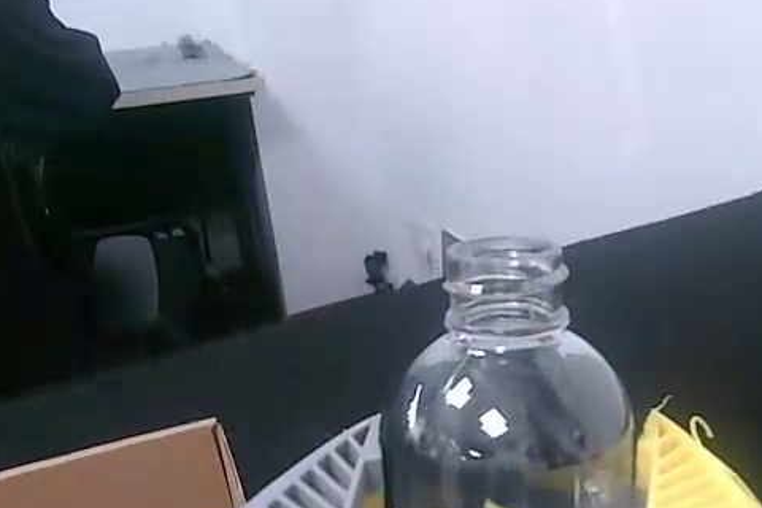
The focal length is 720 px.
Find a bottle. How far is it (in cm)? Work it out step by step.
Position in the image: (508, 415)
Edge pixels: (386, 469), (632, 469)
Apparent size = 632 - 386 = 246 px
Real size ≈ 4.1 cm
Depth = focal length * real size / apparent size = 720 * 4.1 / 246 = 12.0 cm
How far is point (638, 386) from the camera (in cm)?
46.0
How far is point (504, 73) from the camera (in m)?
1.025
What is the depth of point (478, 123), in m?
1.111
